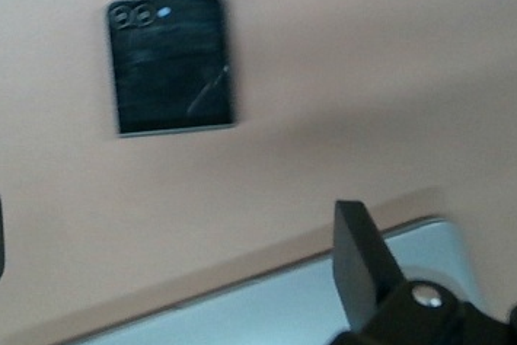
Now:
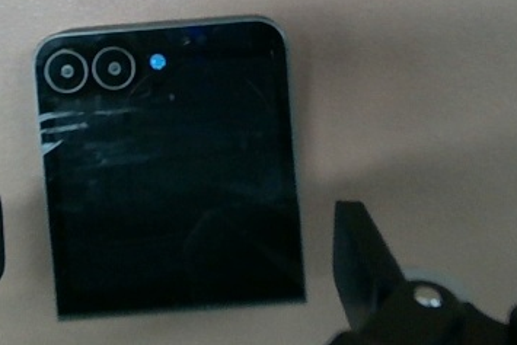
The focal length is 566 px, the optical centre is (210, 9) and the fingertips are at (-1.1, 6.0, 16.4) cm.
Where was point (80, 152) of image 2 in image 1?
[128, 55]
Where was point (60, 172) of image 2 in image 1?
[118, 65]
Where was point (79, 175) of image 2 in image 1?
[127, 66]
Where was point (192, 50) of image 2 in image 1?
[180, 6]
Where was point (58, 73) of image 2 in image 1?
[116, 18]
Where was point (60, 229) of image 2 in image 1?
[119, 92]
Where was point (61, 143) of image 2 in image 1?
[118, 51]
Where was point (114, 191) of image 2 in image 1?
[144, 74]
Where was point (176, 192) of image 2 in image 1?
[174, 76]
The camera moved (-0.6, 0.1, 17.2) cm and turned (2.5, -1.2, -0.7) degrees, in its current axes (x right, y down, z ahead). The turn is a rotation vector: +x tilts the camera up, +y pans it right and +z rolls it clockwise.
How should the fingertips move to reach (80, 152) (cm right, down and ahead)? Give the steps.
In image 1: (128, 55)
Lens distortion: small
With the camera's turn undone = (128, 55) rotated by (-2.5, 1.2, 0.7) degrees = (139, 79)
Shift in y = 79 - 152 = -73 px
Pixels from centre = 79 - 9 = 70 px
Depth = (focal length * move down - pixels from centre * move ahead) / shift = (566 * 0.1 - 70 * 17.2) / (-73) = (56.6 - 1204) / (-73) = -1147.4 / (-73) = 15.7 cm
Right of the camera = (x - centre x) * depth / focal length = (80 - 210) * 15.7 / 566 = -3.6 cm
Down from the camera = (y - centre y) * depth / focal length = (152 - 9) * 15.7 / 566 = 4.0 cm
From the fingertips = (right, down, depth) - fingertips = (-3.6, 4.0, 15.7) - (-1.1, 6.0, 16.4) = (-2.5, -2.0, -0.7) cm
If I closed now, would that point be between the fingertips? no
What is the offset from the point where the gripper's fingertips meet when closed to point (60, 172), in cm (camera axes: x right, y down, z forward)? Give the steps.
In image 1: (118, 65)
Lens distortion: small
With the camera's turn undone = (118, 65) rotated by (-2.5, 1.2, 0.7) degrees = (129, 89)
Shift in y = 89 - 172 = -83 px
Pixels from centre = 89 - 9 = 80 px
Depth = (focal length * move down - pixels from centre * move ahead) / shift = (566 * 0.1 - 80 * 17.2) / (-83) = (56.6 - 1376) / (-83) = -1319.4 / (-83) = 15.9 cm
Right of the camera = (x - centre x) * depth / focal length = (60 - 210) * 15.9 / 566 = -4.2 cm
Down from the camera = (y - centre y) * depth / focal length = (172 - 9) * 15.9 / 566 = 4.6 cm
From the fingertips = (right, down, depth) - fingertips = (-4.2, 4.6, 15.9) - (-1.1, 6.0, 16.4) = (-3.1, -1.4, -0.5) cm
If I closed now, would that point be between the fingertips? maybe
